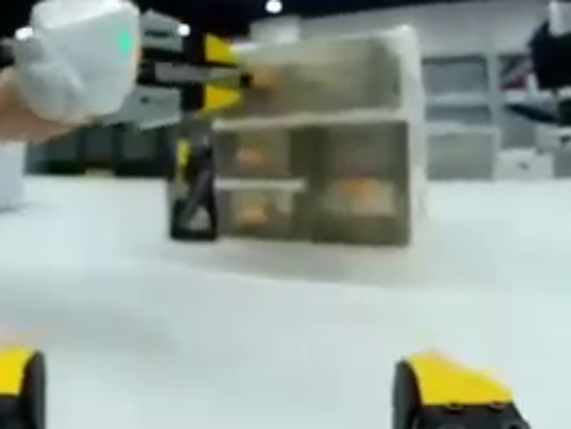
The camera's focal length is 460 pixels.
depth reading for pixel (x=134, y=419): 18.5cm
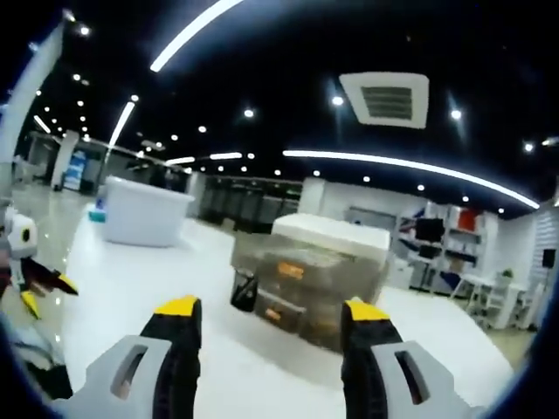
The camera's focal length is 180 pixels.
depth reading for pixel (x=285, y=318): 34.0cm
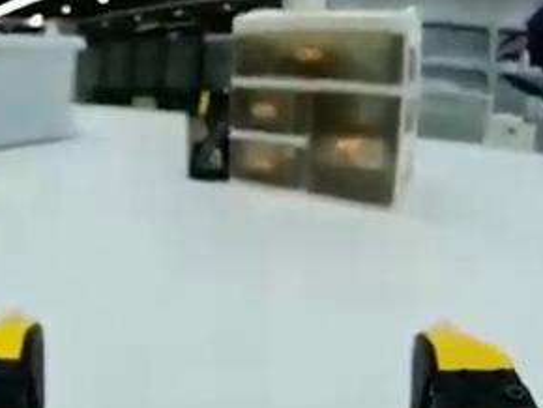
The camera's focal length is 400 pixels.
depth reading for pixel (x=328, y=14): 42.9cm
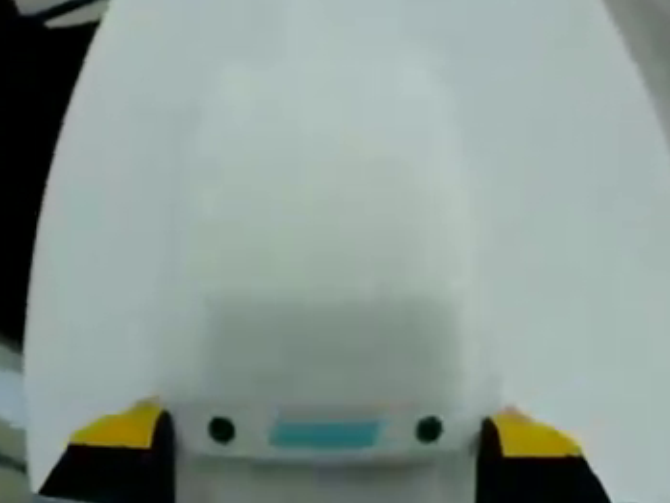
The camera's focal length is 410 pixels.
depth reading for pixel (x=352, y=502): 11.8cm
